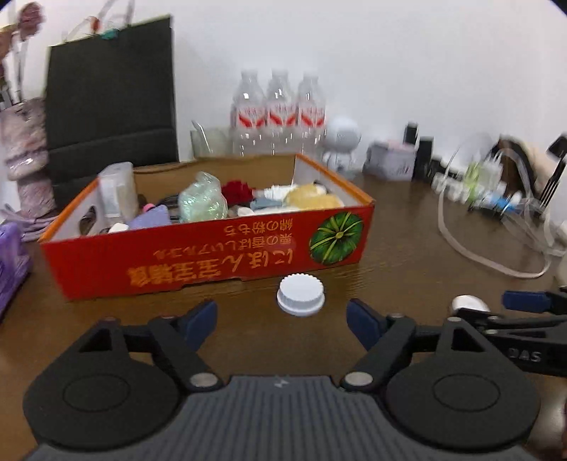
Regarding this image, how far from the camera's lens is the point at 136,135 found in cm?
36.6

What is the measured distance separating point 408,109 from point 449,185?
0.243 metres

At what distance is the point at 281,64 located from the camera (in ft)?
1.538

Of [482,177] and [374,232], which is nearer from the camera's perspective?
[374,232]

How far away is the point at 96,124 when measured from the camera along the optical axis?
0.332 m

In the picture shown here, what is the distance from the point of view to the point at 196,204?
309mm

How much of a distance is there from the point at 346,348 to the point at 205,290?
5.29 inches

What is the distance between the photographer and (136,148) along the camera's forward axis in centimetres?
37.5

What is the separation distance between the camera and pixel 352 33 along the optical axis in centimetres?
45.8

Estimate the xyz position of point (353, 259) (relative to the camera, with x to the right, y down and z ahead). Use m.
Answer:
(0.077, 0.023, 0.277)

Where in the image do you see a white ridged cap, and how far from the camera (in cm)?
[300, 294], 21.9 cm

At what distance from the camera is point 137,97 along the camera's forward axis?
33.7cm

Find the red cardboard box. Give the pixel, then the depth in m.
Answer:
(220,252), 0.222 m

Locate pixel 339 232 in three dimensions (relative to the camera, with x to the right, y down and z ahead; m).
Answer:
(0.055, -0.005, 0.251)

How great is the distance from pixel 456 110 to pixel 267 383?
893 millimetres

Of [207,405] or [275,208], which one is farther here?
[275,208]

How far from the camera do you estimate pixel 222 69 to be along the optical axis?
1.459 feet

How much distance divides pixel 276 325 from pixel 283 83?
459 mm

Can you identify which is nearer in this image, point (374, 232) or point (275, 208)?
point (275, 208)
